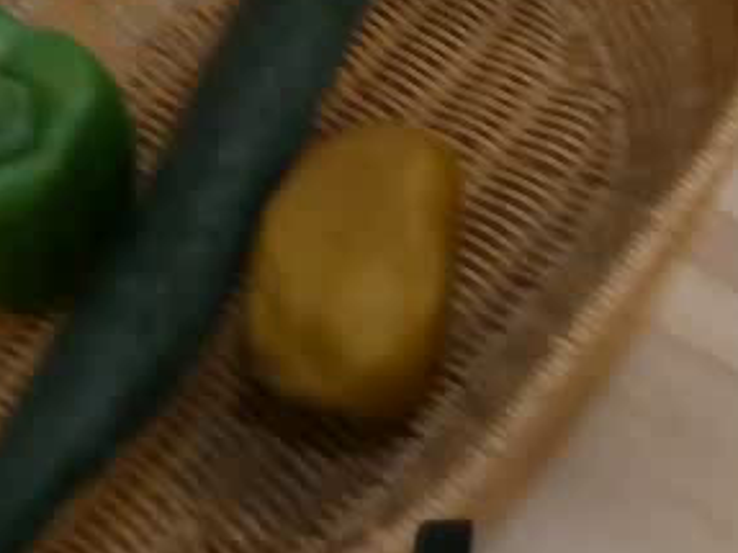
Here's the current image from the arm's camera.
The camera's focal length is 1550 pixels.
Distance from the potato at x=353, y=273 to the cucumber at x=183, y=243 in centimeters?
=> ~4.8 centimeters
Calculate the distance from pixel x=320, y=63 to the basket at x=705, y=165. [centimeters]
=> ~13.9 centimeters
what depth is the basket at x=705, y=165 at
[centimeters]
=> ~40.1 centimeters
